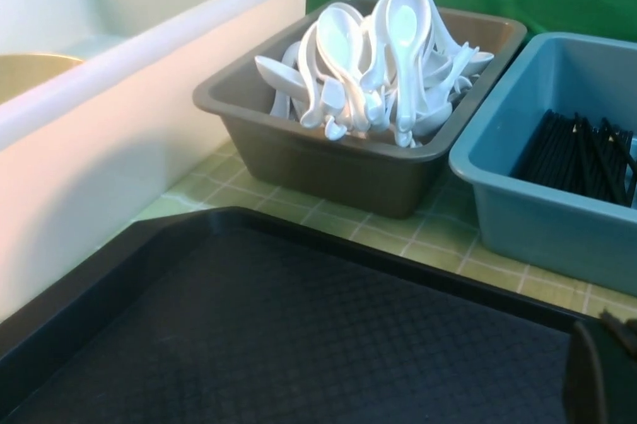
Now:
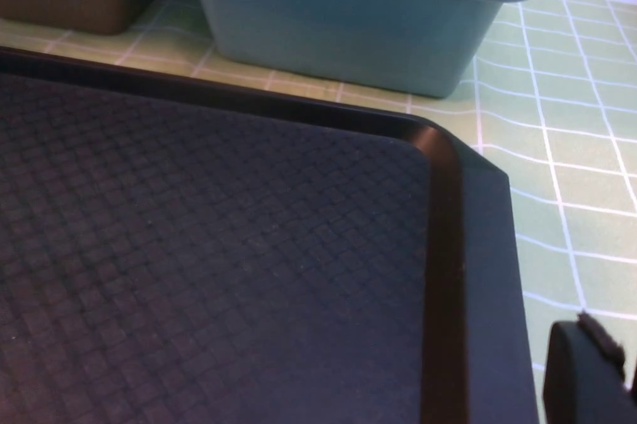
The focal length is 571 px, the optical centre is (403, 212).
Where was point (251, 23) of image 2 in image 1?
[517, 231]
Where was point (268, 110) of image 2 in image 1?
[523, 312]
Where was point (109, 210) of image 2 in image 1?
[397, 398]
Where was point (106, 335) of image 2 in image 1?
out of view
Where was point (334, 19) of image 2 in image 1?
[592, 240]
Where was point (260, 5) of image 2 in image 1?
[527, 221]
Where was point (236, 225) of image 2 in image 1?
out of view
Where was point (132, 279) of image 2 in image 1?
out of view
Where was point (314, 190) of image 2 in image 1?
[561, 406]
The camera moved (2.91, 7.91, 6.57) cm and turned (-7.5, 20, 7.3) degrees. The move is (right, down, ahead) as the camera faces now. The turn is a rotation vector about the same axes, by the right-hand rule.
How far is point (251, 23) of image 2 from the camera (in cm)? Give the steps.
Same point in image 1: (517, 231)
Lens distortion: small
Corrected for the turn = (517, 231) rotated by (7.5, -20, -7.3) degrees = (312, 154)
Shift in y = 154 - 23 = 131 px
Pixels from centre = 154 - 212 = -58 px
Depth = (focal length * move down - pixels from centre * move ahead) / shift = (571 * 7.91 - (-58) * 6.57) / 131 = (4516.61 - (-381.06)) / 131 = 4897.67 / 131 = 37.4 cm
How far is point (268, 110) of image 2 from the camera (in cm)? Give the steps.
Same point in image 1: (523, 312)
Lens distortion: small
Corrected for the turn = (523, 312) rotated by (7.5, -20, -7.3) degrees = (328, 232)
Shift in y = 232 - 110 = 122 px
Pixels from centre = 232 - 212 = 20 px
Depth = (focal length * move down - pixels from centre * move ahead) / shift = (571 * 7.91 - 20 * 6.57) / 122 = (4516.61 - 131.4) / 122 = 4385.21 / 122 = 35.9 cm
